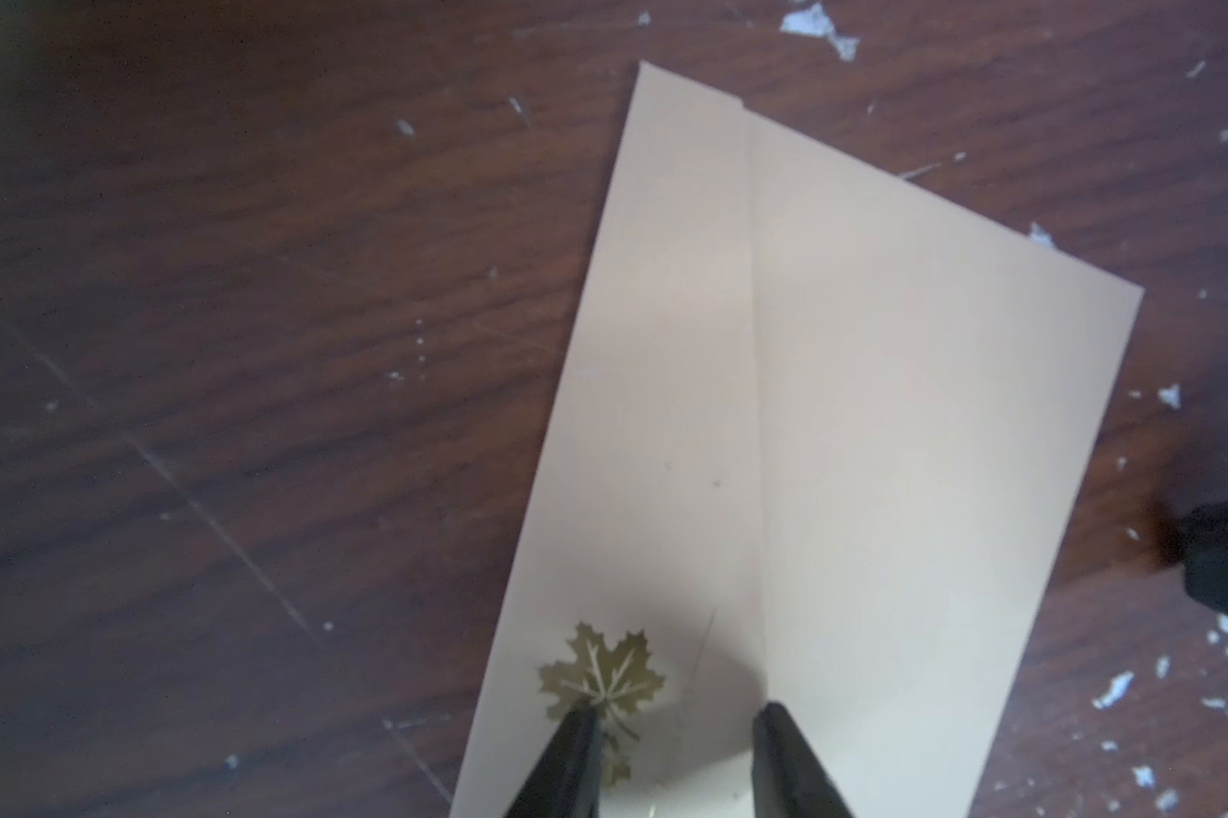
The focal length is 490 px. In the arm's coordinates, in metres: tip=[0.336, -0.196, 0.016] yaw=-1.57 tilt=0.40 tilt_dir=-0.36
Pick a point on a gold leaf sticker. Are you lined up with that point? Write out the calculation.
Gold leaf sticker: at (604, 677)
Going straight down, the gripper lands at: (670, 687)
Gap right in the image ≈ -0.013 m
Gap up in the image ≈ 0.005 m
Image right, in the arm's axes = (cos(yaw), sin(yaw)) = (cos(-1.57), sin(-1.57)) = (0.001, -1.000)
Image up, in the arm's axes = (-sin(yaw), cos(yaw)) = (1.000, 0.001)
Move = gap right × image right + gap up × image up = -0.013 × (0.001, -1.000) + 0.005 × (1.000, 0.001) = (0.005, 0.013) m
Goal = tip + move = (0.336, -0.196) + (0.005, 0.013) = (0.341, -0.183) m
Distance to move = √(0.005² + 0.013²) = 0.014 m
Lined up (within 0.02 m)? 0.014 < 0.02, so yes
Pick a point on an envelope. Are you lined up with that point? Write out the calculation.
Envelope: at (841, 415)
Going straight down, the gripper lands at: (670, 687)
Gap right in the image ≈ 0.033 m
Gap up in the image ≈ 0.050 m
Image right, in the arm's axes = (cos(yaw), sin(yaw)) = (cos(-1.57), sin(-1.57)) = (0.001, -1.000)
Image up, in the arm's axes = (-sin(yaw), cos(yaw)) = (1.000, 0.001)
Move = gap right × image right + gap up × image up = 0.033 × (0.001, -1.000) + 0.050 × (1.000, 0.001) = (0.050, -0.033) m
Goal = tip + move = (0.336, -0.196) + (0.050, -0.033) = (0.386, -0.229) m
Distance to move = √(0.050² + (-0.033)²) = 0.060 m
Lined up (within 0.02 m)? 0.060 ≥ 0.02, so no
